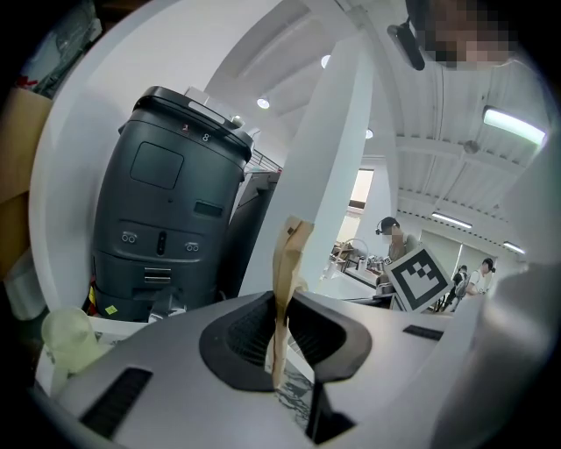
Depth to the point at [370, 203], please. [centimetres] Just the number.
455.1
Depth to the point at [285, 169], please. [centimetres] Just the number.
52.4
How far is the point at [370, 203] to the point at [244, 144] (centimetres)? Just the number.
554.1
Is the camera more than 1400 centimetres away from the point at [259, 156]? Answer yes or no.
No.
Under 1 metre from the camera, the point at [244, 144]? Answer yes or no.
Yes.
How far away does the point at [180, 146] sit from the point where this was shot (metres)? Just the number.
0.333
